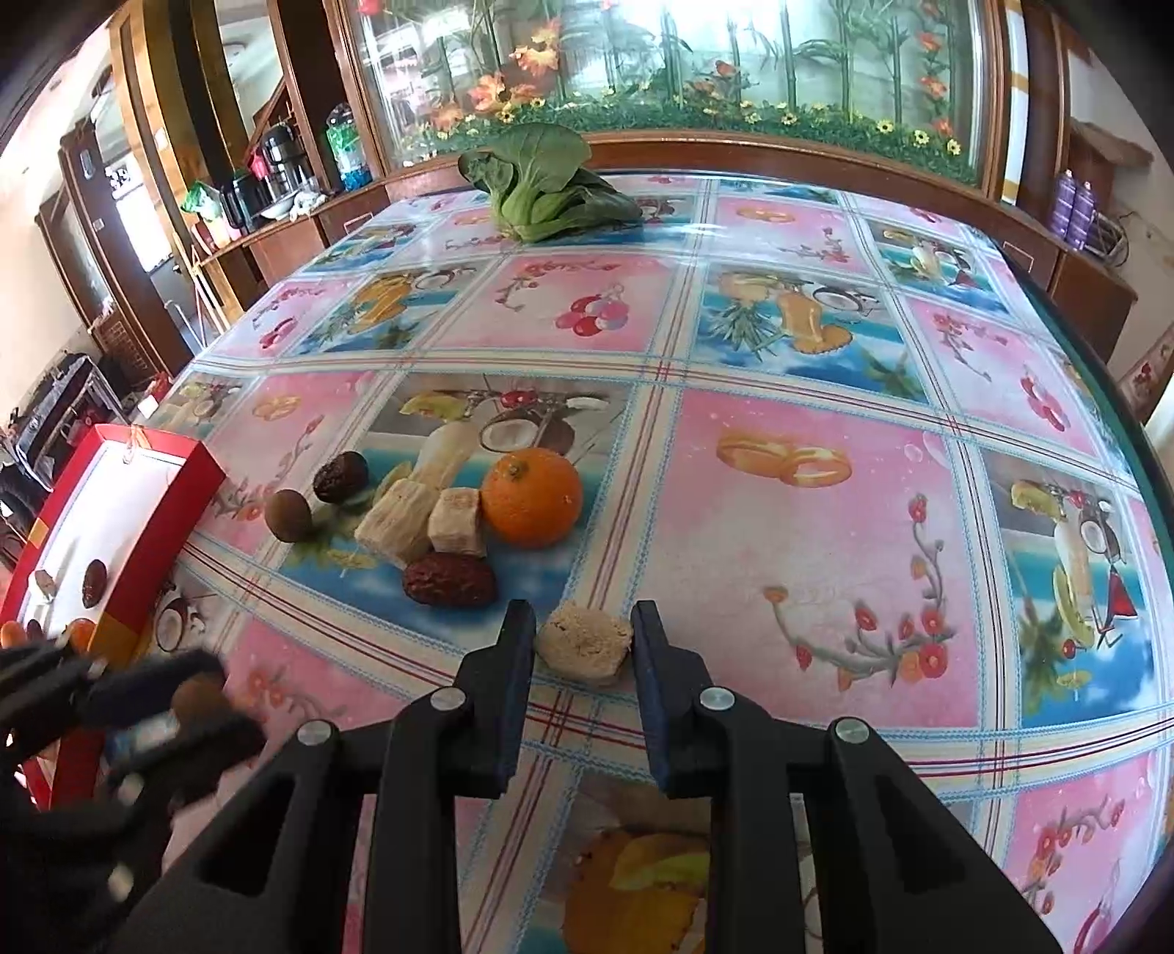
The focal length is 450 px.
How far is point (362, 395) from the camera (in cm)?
22.1
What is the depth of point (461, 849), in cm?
9.1
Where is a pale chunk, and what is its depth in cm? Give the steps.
Location: (584, 643)
Edges: (571, 680), (595, 608)
Apparent size = √((595 - 571)² + (680 - 608)²) = 76 px
Physical size ≈ 2.0 cm
Depth = focal length · physical size / apparent size = 450 · 2.0 / 76 = 11.8 cm
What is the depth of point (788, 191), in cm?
33.8
